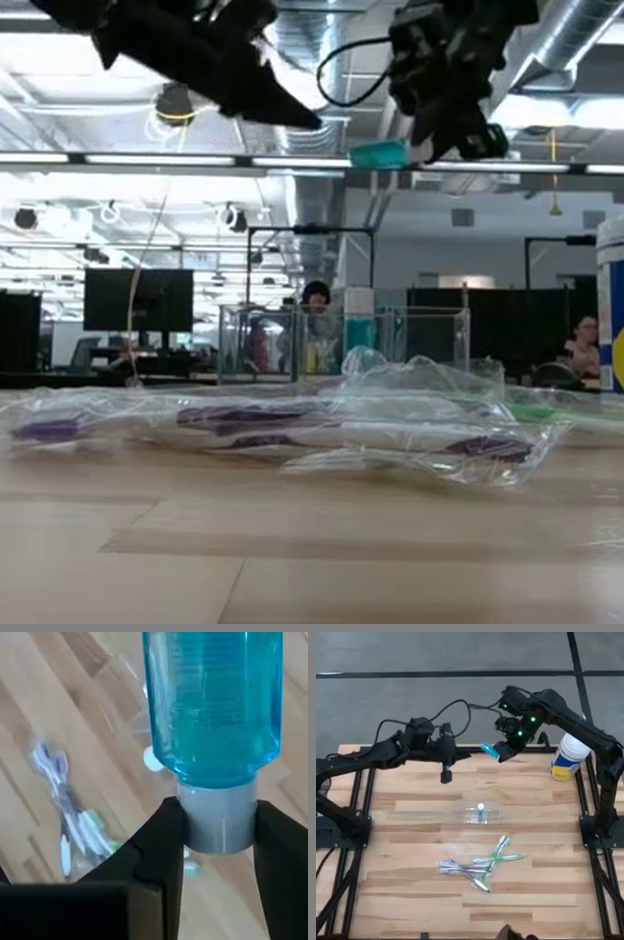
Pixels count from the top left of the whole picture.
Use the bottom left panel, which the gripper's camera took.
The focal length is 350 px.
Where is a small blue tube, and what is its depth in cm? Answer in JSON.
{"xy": [211, 668], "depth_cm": 8.3}
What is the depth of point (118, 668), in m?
0.42
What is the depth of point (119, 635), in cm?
41.0
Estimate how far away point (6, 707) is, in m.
0.52
